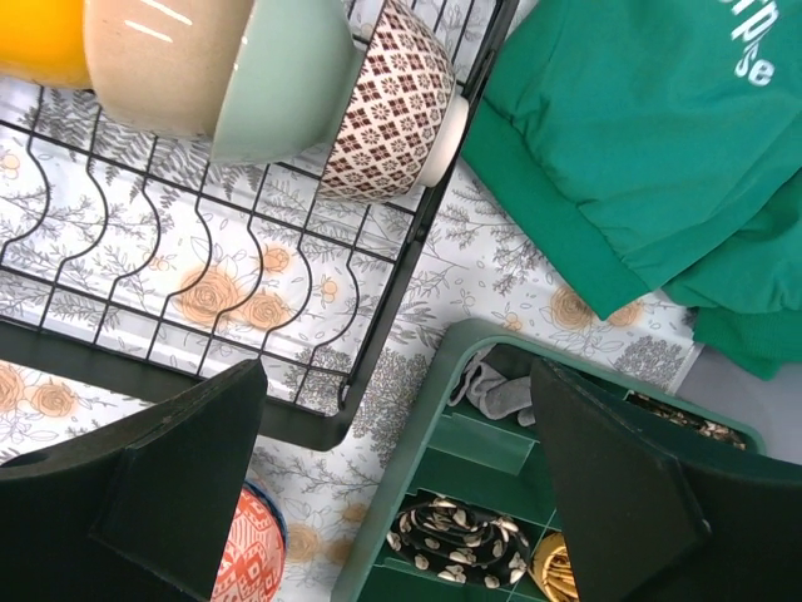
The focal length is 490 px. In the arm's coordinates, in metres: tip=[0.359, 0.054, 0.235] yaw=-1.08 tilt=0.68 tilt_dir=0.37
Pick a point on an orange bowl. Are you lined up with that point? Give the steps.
Orange bowl: pixel (38, 30)
Spot straight below the gripper: (371, 273)
Offset right in the image ≈ -0.153 m
Offset up in the image ≈ 0.126 m
Image right, in the arm's axes = (cos(yaw), sin(yaw)) = (cos(-1.08), sin(-1.08)) = (0.471, -0.882)
Image up, in the arm's axes = (-sin(yaw), cos(yaw)) = (0.882, 0.471)
Move = offset right · image right + offset up · image up = -0.153 · (0.471, -0.882) + 0.126 · (0.882, 0.471) = (0.039, 0.194) m
New position = tip + move = (0.359, 0.054) + (0.039, 0.194) = (0.398, 0.248) m
Length of the move = √(0.039² + 0.194²) = 0.198 m
Lined up (within 0.02 m)? 0.198 ≥ 0.02, so no
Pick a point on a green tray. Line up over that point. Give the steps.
Green tray: pixel (483, 442)
Spot straight below the gripper: (371, 273)
Offset right in the image ≈ 0.091 m
Offset up in the image ≈ -0.142 m
Image right, in the arm's axes = (cos(yaw), sin(yaw)) = (cos(-1.08), sin(-1.08)) = (0.471, -0.882)
Image up, in the arm's axes = (-sin(yaw), cos(yaw)) = (0.882, 0.471)
Move = offset right · image right + offset up · image up = 0.091 · (0.471, -0.882) + (-0.142) · (0.882, 0.471) = (-0.082, -0.147) m
New position = tip + move = (0.359, 0.054) + (-0.082, -0.147) = (0.277, -0.093) m
Length of the move = √((-0.082)² + (-0.147)²) = 0.168 m
Already lined up (within 0.02 m)? 0.168 ≥ 0.02, so no
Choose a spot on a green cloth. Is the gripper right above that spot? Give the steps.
Green cloth: pixel (627, 139)
Spot straight below the gripper: (371, 273)
Offset right in the image ≈ 0.153 m
Offset up in the image ≈ 0.088 m
Image right, in the arm's axes = (cos(yaw), sin(yaw)) = (cos(-1.08), sin(-1.08)) = (0.471, -0.882)
Image up, in the arm's axes = (-sin(yaw), cos(yaw)) = (0.882, 0.471)
Move = offset right · image right + offset up · image up = 0.153 · (0.471, -0.882) + 0.088 · (0.882, 0.471) = (0.150, -0.093) m
New position = tip + move = (0.359, 0.054) + (0.150, -0.093) = (0.509, -0.039) m
Length of the move = √(0.150² + (-0.093)²) = 0.176 m
Lined up (within 0.02 m)? 0.176 ≥ 0.02, so no
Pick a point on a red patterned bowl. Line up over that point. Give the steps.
Red patterned bowl: pixel (252, 552)
Spot straight below the gripper: (371, 273)
Offset right in the image ≈ -0.084 m
Offset up in the image ≈ -0.178 m
Image right, in the arm's axes = (cos(yaw), sin(yaw)) = (cos(-1.08), sin(-1.08)) = (0.471, -0.882)
Image up, in the arm's axes = (-sin(yaw), cos(yaw)) = (0.882, 0.471)
Move = offset right · image right + offset up · image up = -0.084 · (0.471, -0.882) + (-0.178) · (0.882, 0.471) = (-0.197, -0.010) m
New position = tip + move = (0.359, 0.054) + (-0.197, -0.010) = (0.162, 0.044) m
Length of the move = √((-0.197)² + (-0.010)²) = 0.197 m
Already lined up (within 0.02 m)? 0.197 ≥ 0.02, so no
